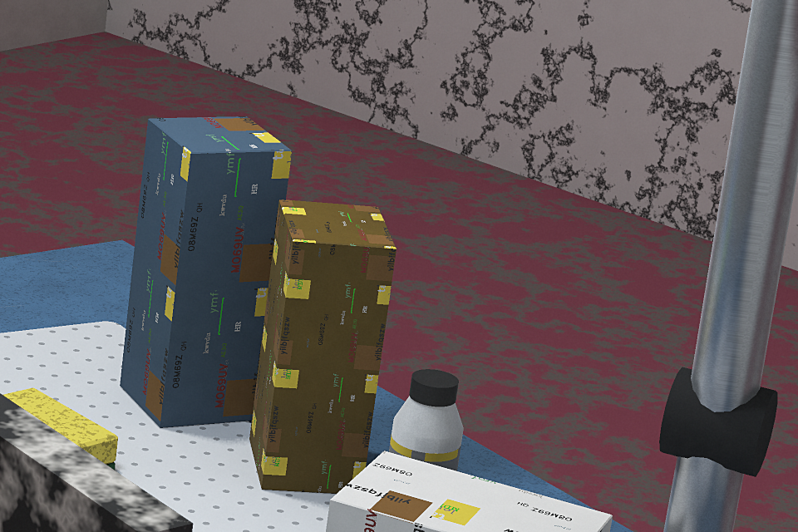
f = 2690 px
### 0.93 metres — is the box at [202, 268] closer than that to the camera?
no

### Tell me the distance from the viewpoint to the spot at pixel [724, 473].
1.57 metres

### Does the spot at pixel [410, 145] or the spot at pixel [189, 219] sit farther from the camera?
the spot at pixel [410, 145]

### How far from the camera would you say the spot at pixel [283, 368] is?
1.73 metres

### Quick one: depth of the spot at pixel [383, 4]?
5.50 metres

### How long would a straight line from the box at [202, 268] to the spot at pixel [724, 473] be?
0.41 metres

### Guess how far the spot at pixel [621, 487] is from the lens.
3.99 metres

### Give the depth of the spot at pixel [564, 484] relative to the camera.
3.97 metres

